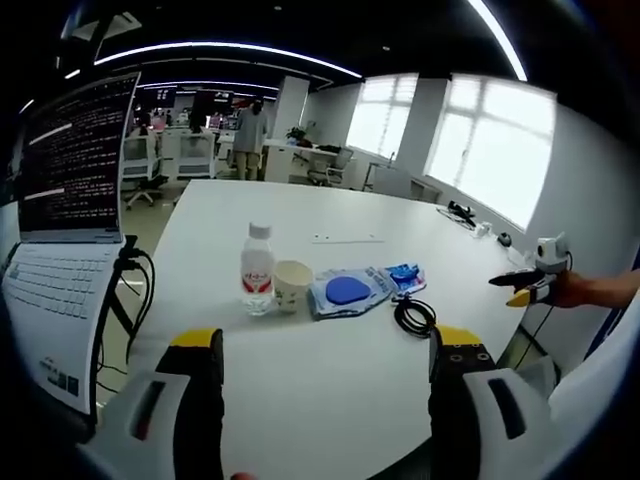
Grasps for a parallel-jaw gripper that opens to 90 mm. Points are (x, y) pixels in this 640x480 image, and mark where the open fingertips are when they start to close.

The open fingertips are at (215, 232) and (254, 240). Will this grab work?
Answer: No

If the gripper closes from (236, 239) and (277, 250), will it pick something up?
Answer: Yes

